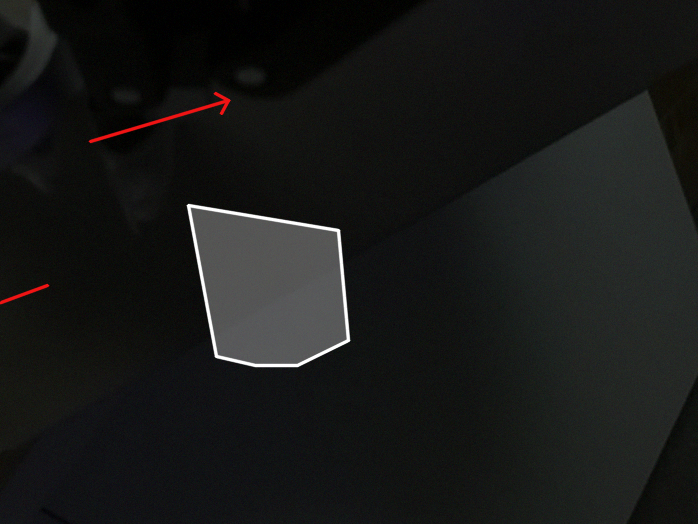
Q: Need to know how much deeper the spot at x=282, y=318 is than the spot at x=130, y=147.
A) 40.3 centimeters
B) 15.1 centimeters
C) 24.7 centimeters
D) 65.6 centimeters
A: A
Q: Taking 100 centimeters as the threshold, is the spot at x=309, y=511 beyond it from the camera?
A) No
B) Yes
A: A
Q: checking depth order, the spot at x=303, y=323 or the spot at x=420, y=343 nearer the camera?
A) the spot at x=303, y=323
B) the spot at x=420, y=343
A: A
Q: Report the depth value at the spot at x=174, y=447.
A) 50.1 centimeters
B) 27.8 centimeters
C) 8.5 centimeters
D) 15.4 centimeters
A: A
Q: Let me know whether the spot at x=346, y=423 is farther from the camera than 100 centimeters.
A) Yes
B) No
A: B
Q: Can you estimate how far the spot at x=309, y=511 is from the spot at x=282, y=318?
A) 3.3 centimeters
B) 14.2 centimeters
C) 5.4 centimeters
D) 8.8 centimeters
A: B
